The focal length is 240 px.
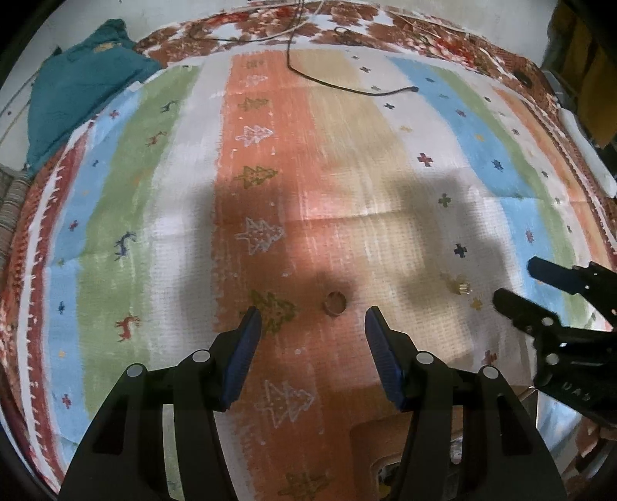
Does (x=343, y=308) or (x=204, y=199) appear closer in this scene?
(x=343, y=308)

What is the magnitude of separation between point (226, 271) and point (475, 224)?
0.824 feet

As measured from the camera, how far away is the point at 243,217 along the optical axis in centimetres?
20.0

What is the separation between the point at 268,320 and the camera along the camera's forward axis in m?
0.169

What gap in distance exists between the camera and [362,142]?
243 millimetres

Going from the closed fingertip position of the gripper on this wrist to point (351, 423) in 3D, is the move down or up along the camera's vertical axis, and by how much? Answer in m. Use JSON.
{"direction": "down", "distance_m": 0.092}

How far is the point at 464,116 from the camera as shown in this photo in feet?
0.950

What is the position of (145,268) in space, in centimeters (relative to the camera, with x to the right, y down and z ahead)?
(-15.1, 1.2, 17.6)

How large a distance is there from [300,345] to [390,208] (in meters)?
0.146

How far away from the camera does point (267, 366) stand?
15.4cm

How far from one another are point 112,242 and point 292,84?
12.30 inches

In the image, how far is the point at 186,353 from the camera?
0.154 m

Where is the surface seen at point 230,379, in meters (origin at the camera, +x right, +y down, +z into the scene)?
(-0.029, 0.044, 0.072)

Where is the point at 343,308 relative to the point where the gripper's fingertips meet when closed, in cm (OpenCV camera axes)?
(2.4, 0.7, 4.7)

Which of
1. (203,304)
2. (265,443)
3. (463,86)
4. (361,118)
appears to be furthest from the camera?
(463,86)

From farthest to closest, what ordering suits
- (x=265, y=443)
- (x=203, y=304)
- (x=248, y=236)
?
(x=248, y=236)
(x=203, y=304)
(x=265, y=443)

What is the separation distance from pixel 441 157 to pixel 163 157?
1.100ft

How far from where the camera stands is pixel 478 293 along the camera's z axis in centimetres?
18.6

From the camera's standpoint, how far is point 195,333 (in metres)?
0.160

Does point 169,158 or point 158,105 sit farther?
point 158,105

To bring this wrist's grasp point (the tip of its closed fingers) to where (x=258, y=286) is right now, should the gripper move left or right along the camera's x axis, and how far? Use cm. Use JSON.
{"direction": "left", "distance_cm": 4.1}

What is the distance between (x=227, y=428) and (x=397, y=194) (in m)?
0.253

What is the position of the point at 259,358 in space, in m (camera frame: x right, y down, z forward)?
(-0.038, 0.075, 0.156)

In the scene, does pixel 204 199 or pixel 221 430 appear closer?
pixel 221 430

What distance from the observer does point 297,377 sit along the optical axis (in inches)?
6.02

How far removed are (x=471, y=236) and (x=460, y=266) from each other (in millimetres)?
39

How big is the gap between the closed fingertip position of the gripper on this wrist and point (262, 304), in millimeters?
57
